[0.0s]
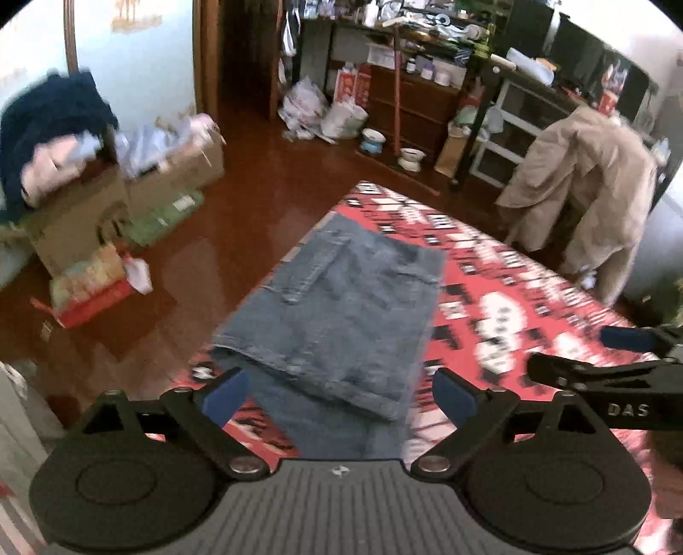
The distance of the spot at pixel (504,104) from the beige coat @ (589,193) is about 0.86 m.
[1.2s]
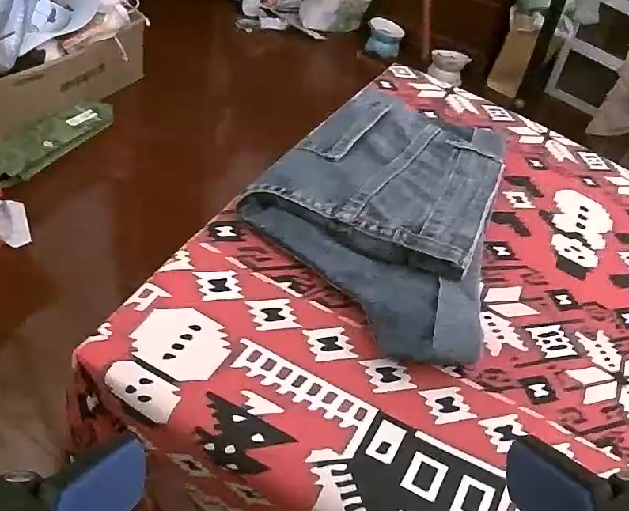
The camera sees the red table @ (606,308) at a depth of 0.44 m.
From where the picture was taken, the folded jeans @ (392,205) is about 0.44 m away.
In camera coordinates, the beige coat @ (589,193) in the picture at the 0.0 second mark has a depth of 0.80 m.
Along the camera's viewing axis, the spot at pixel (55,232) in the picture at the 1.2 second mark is 1.15 m out.
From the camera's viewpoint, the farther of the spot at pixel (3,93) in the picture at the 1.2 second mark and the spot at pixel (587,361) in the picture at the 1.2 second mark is the spot at pixel (3,93) in the picture at the 1.2 second mark.
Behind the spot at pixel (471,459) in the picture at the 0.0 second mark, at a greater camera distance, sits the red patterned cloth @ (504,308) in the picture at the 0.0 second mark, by 0.32 m.
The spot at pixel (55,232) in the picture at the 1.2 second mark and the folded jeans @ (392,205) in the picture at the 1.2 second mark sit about 0.93 m from each other.
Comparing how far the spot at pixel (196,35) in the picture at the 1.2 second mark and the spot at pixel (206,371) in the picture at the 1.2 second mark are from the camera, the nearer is the spot at pixel (206,371) in the picture at the 1.2 second mark.
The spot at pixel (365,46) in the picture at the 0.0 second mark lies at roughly 1.55 m from the camera.
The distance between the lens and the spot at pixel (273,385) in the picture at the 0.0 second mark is 0.27 m.
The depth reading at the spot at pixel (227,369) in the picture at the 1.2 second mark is 0.35 m.
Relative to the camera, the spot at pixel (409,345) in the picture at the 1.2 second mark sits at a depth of 0.38 m.
